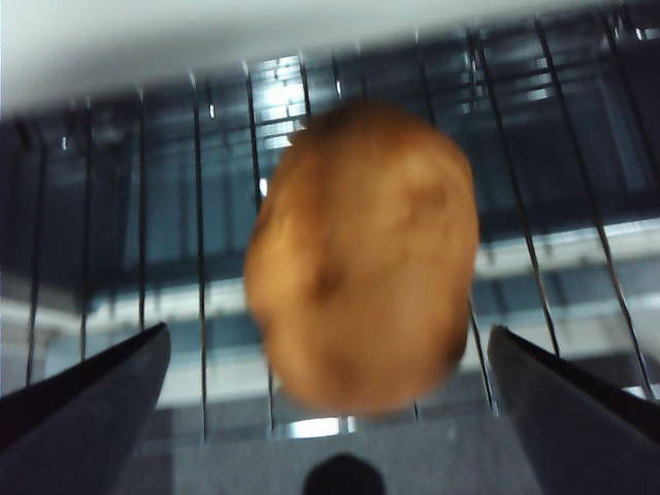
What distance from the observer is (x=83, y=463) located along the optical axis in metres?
0.089

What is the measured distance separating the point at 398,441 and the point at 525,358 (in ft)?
0.415

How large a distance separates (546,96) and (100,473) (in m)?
0.242

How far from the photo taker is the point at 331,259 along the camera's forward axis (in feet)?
0.357

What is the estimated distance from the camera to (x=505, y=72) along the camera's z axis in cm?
23.9

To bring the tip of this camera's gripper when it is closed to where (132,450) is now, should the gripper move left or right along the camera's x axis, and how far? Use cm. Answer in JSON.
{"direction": "left", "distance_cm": 4.7}

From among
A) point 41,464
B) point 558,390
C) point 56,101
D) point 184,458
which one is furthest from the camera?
point 184,458

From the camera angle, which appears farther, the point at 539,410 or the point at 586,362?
the point at 586,362

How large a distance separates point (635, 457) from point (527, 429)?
35mm

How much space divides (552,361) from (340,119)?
0.081 metres

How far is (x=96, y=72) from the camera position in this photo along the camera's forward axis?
0.188 metres

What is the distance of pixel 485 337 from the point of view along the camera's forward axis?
0.707ft

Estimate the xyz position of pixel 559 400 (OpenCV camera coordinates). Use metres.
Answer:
(0.048, 0.033, 0.101)

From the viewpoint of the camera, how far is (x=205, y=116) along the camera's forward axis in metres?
0.246

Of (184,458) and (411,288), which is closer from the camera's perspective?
(411,288)

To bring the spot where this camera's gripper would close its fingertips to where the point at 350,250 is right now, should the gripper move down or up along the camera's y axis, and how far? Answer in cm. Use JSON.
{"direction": "up", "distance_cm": 2.5}

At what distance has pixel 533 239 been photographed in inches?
8.18

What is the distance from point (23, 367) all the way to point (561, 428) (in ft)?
0.797

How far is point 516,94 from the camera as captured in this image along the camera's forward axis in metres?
0.239

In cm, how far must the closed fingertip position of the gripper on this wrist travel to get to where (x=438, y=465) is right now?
12.0

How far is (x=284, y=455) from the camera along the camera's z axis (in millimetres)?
225

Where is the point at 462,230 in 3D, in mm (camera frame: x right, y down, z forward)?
(31, -4, 116)

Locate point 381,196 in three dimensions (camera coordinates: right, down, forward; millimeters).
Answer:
(10, -12, 111)

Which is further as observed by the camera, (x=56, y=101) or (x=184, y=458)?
(x=184, y=458)

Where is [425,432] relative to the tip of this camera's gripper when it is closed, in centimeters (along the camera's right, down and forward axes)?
(4.1, 6.2, 8.6)

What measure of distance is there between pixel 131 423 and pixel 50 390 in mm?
22

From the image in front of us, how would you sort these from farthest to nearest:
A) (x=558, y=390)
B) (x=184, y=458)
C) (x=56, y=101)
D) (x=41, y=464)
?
(x=184, y=458) → (x=56, y=101) → (x=558, y=390) → (x=41, y=464)
